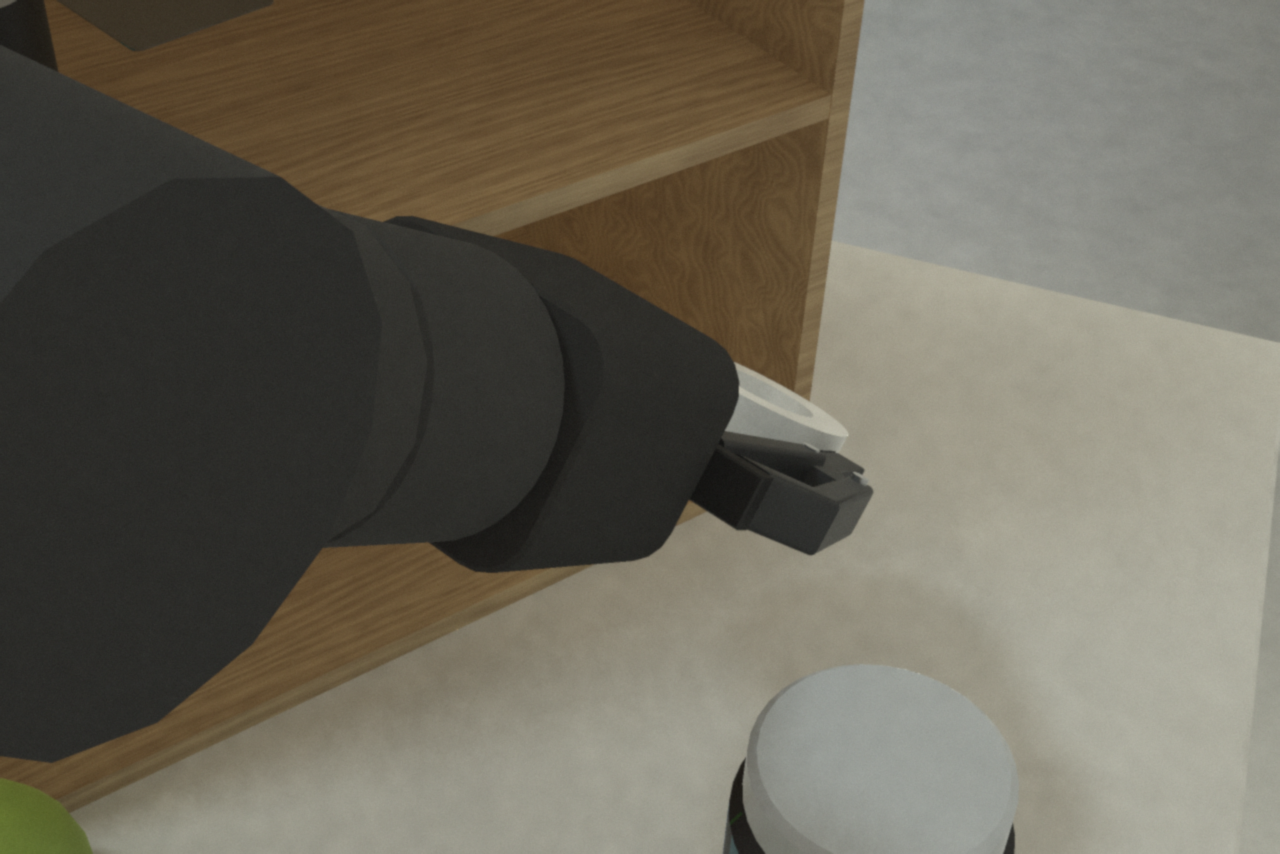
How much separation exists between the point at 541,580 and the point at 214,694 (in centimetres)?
11.6

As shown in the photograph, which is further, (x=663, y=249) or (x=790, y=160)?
(x=663, y=249)

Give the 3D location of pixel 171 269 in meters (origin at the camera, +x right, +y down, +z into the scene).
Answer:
(-0.054, -0.018, 0.192)

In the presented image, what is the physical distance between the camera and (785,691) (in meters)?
0.37

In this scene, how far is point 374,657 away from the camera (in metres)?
0.55

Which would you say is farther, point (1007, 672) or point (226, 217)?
point (1007, 672)

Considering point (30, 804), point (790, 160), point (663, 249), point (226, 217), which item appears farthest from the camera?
point (663, 249)

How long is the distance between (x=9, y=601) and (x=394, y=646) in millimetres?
363

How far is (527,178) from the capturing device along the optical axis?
0.48 meters

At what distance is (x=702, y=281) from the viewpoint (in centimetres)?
63.0

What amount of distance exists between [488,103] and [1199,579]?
0.30 metres

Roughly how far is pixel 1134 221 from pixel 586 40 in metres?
1.95

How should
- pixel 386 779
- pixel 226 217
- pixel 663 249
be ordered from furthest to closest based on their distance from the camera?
pixel 663 249 → pixel 386 779 → pixel 226 217

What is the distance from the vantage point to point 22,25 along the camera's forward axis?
0.42 m

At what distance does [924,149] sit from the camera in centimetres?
247.9

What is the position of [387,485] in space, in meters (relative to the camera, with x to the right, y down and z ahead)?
(-0.041, 0.010, 0.275)

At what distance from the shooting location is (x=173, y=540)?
213 mm

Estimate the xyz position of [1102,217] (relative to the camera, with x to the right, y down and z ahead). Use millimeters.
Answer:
(648, -294, 2357)

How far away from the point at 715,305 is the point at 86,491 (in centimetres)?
44.5

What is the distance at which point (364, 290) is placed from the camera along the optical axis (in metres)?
0.23

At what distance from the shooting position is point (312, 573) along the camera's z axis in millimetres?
572

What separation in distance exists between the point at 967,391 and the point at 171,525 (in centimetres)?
50.2

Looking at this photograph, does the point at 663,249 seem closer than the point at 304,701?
No
